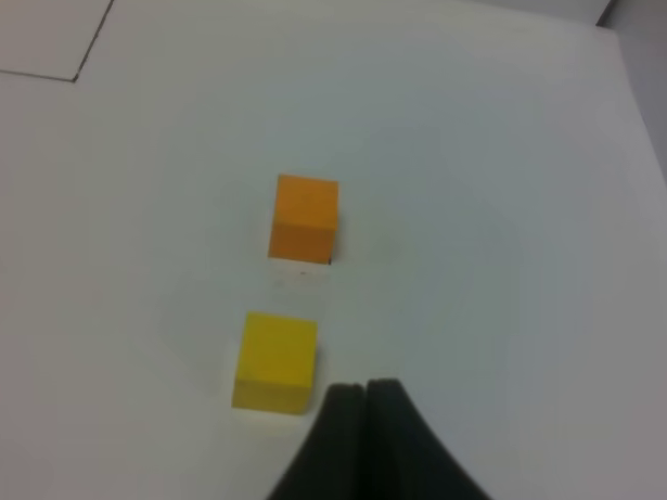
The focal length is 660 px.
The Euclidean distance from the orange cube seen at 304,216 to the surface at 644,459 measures 10in.
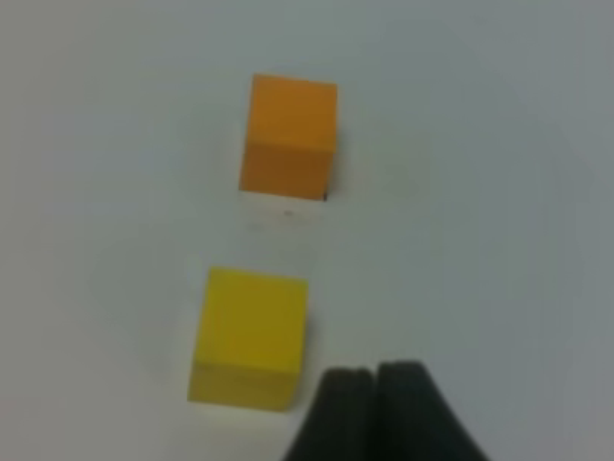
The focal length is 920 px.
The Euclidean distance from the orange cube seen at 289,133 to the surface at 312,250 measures 2in.
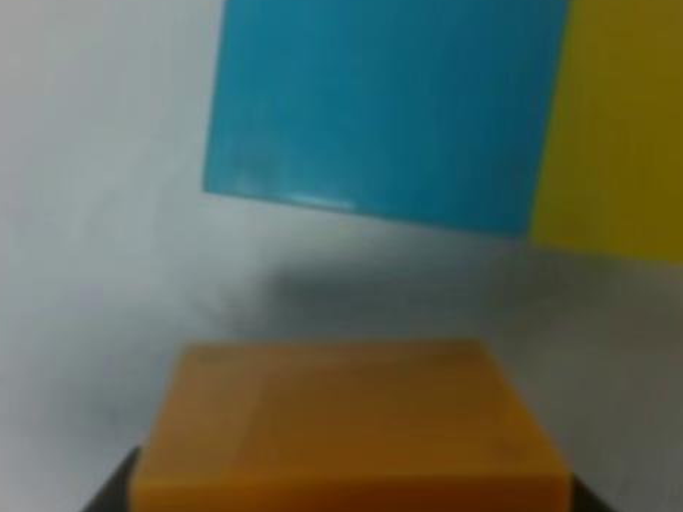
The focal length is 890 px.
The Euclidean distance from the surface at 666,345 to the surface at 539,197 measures 2in.
